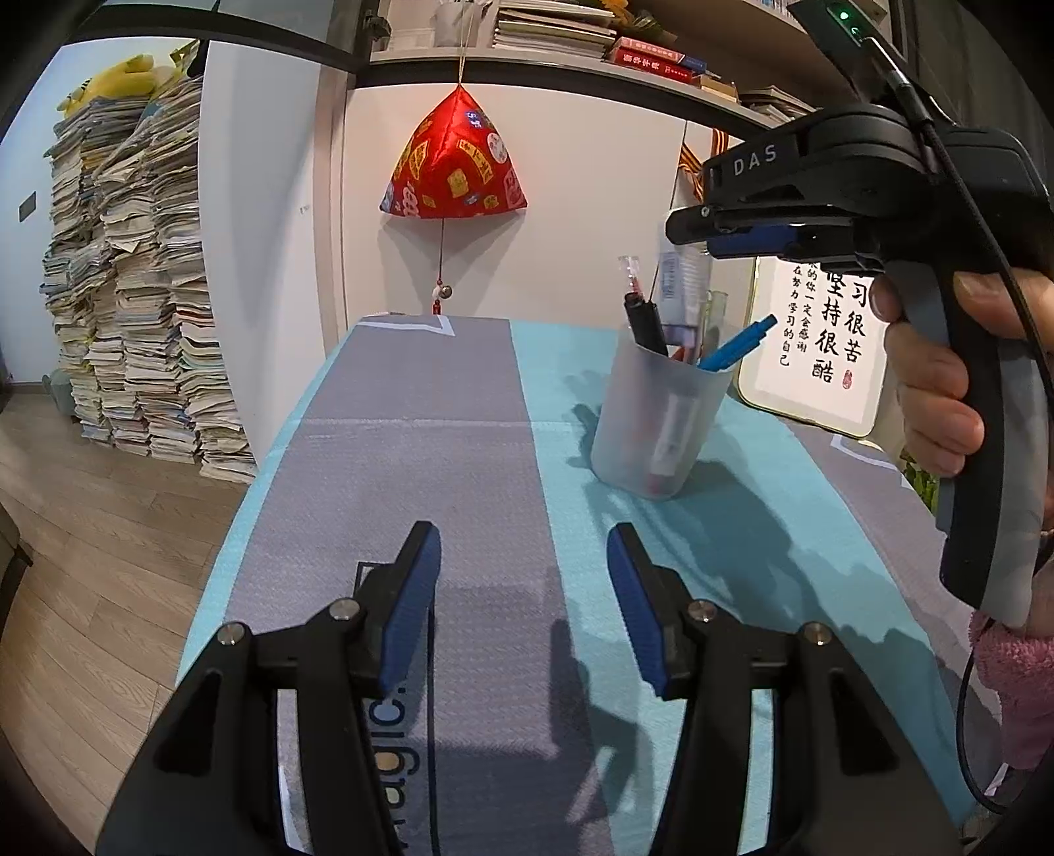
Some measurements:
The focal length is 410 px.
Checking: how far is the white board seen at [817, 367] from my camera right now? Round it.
34 cm
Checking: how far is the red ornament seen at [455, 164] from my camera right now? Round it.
38 cm
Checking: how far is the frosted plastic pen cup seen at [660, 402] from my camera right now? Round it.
21 cm
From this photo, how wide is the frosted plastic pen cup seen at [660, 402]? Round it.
6 cm
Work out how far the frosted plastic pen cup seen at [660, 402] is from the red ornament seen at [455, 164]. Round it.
36 cm
